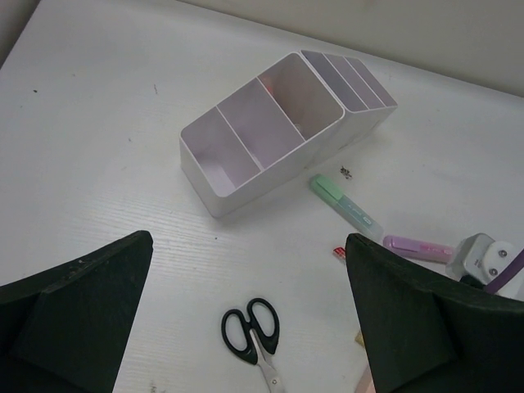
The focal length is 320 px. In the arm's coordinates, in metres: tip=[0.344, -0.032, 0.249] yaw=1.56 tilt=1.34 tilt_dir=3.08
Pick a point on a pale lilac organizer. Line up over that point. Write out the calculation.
Pale lilac organizer: at (313, 102)
Going straight down, the gripper lands at: (205, 305)
Gap right in the picture: about 0.094 m
Gap up in the picture: about 0.207 m
Picture right, in the arm's axes = (cos(yaw), sin(yaw)) = (cos(1.56), sin(1.56)) = (0.011, 1.000)
Picture up, in the arm's axes = (-sin(yaw), cos(yaw)) = (-1.000, 0.011)
Move = gap right * picture right + gap up * picture up = 0.094 * (0.011, 1.000) + 0.207 * (-1.000, 0.011) = (-0.206, 0.096) m
Target = tip + move = (0.344, -0.032) + (-0.206, 0.096) = (0.138, 0.064) m
Distance to move = sqrt((-0.206)^2 + 0.096^2) = 0.227 m
Lined up before moving (within 0.02 m)? 0.227 >= 0.02, so no
